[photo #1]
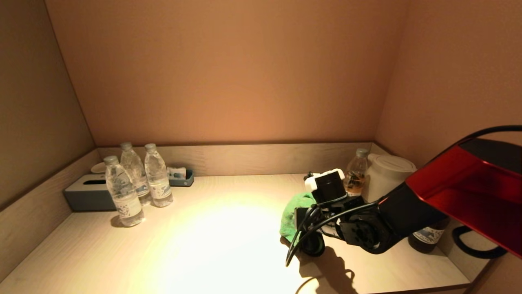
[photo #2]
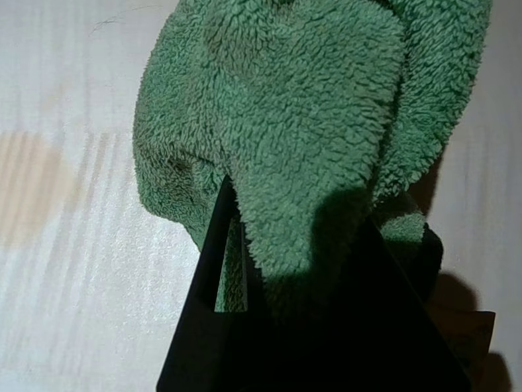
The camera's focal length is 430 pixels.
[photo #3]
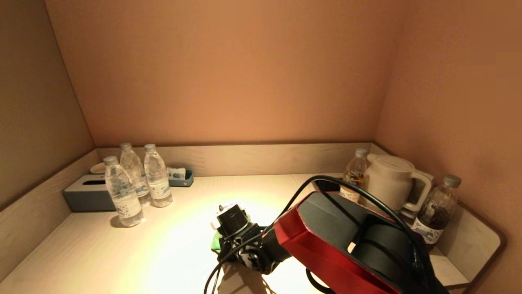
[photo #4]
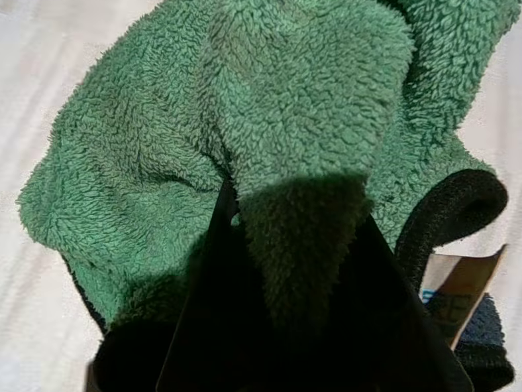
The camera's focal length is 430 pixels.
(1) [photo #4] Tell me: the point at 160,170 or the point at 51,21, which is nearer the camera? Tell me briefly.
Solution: The point at 160,170 is nearer.
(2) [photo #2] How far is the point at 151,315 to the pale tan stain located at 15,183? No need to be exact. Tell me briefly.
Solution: Best guess: 11 centimetres.
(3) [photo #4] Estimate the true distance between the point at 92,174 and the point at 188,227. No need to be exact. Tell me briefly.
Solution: I'd say 3 centimetres.
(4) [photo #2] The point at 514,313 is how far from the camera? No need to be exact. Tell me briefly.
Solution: Looks like 20 centimetres.
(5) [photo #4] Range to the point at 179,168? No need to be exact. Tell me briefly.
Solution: It's 11 centimetres away.
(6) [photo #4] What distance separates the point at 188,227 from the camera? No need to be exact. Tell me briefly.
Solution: Approximately 12 centimetres.
